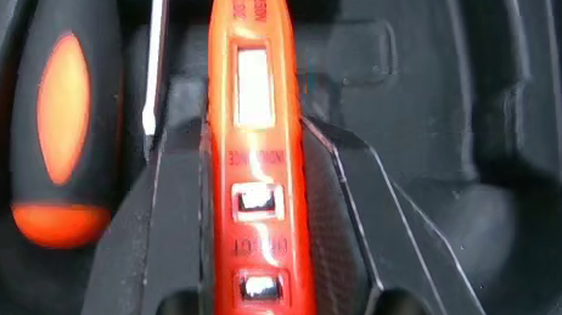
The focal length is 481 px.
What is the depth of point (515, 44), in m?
0.115
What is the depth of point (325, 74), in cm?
12.5
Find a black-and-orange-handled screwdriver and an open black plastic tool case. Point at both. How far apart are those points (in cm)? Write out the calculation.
Black-and-orange-handled screwdriver: at (66, 113), depth ~ 10.9 cm
Open black plastic tool case: at (470, 66), depth ~ 12.9 cm
Difference in the image plane ~ 10.3 cm
Depth difference = 12.9 - 10.9 = 2.0 cm
Straight-line distance = sqrt(difference in the image plane**2 + depth difference**2) = sqrt(10.3**2 + 2.0**2) = 10.5 cm
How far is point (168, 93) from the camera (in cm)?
12.1
